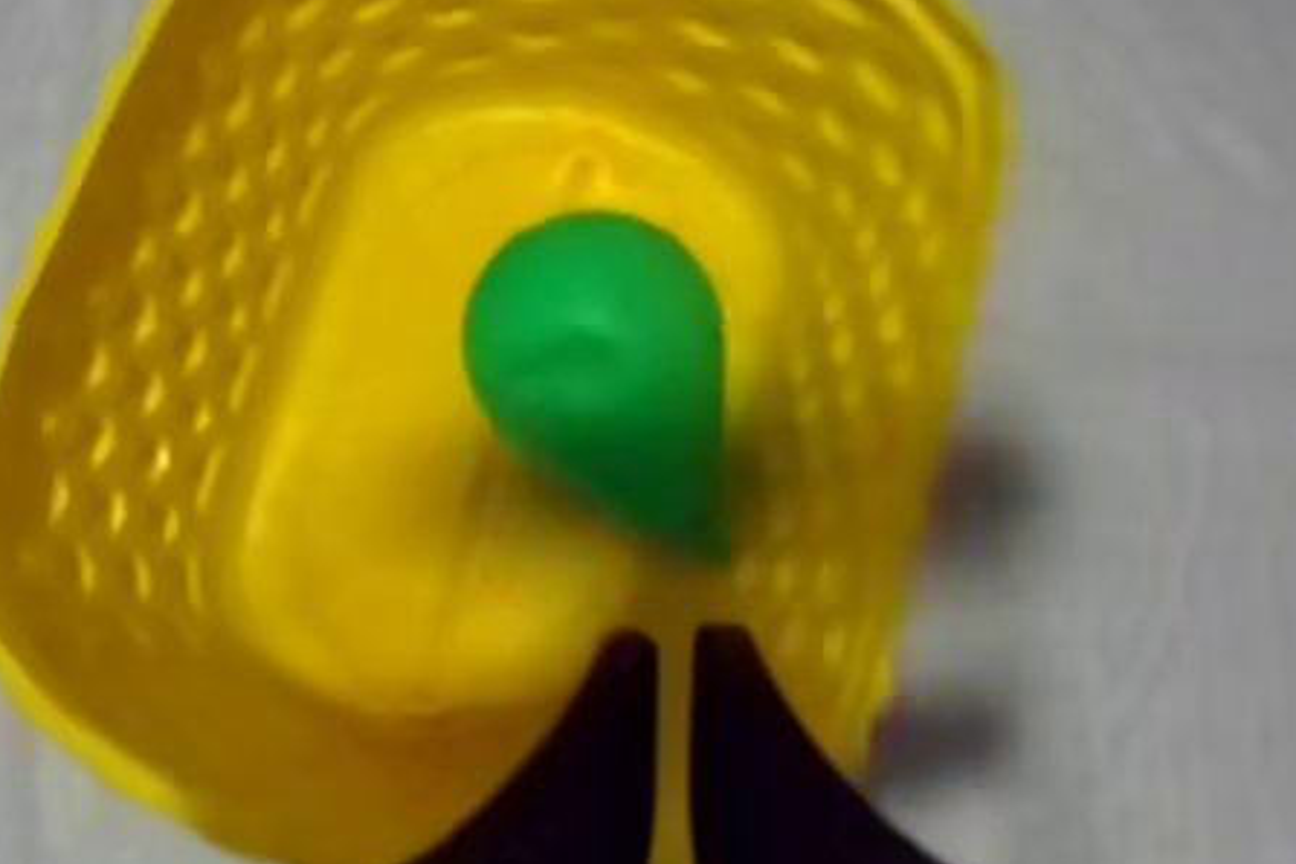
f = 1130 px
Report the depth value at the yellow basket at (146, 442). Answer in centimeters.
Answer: I'd say 24.2 centimeters.
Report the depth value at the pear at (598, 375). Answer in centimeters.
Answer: I'd say 25.5 centimeters.
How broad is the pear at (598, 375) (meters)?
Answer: roughly 0.059 meters
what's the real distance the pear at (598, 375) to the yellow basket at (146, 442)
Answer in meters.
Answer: Looks like 0.110 meters.
